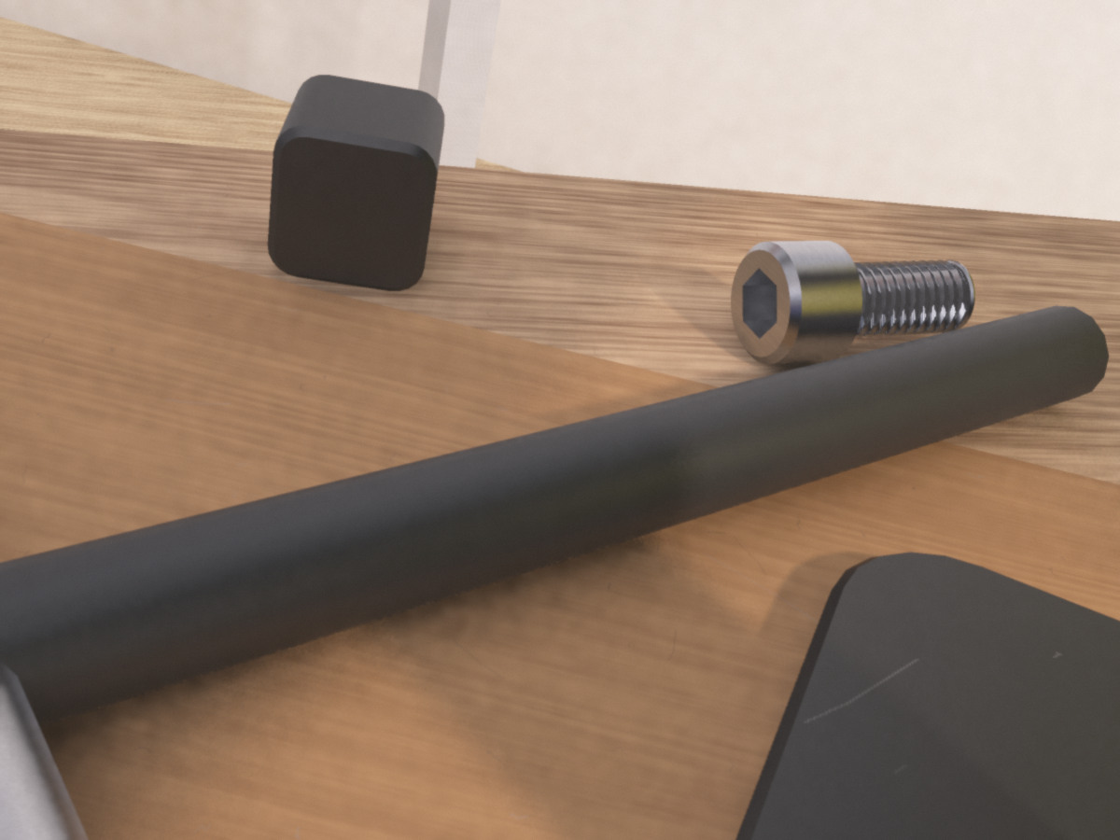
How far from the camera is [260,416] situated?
265mm

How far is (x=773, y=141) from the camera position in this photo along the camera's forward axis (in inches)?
95.52

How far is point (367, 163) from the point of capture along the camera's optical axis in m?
0.298

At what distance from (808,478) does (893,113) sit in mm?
2222

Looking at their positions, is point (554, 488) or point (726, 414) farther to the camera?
point (726, 414)

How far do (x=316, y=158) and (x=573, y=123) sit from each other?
2.291 metres

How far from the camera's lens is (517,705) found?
0.211m

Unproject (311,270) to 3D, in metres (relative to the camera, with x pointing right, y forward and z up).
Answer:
(-0.062, 0.314, 0.037)

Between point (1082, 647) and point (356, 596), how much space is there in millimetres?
135

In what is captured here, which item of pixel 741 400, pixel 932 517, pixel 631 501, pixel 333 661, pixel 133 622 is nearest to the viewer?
pixel 133 622

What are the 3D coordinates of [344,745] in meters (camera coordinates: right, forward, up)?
(-0.034, 0.197, -0.051)

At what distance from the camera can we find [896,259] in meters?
0.396

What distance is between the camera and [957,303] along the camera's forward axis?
332 mm

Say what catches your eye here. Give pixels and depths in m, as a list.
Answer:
- bolt (839, 300): 0.309 m

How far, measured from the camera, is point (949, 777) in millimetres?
202

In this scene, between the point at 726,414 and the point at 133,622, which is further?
the point at 726,414

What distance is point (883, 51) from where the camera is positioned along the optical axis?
2.287m

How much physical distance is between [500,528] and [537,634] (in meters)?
0.022
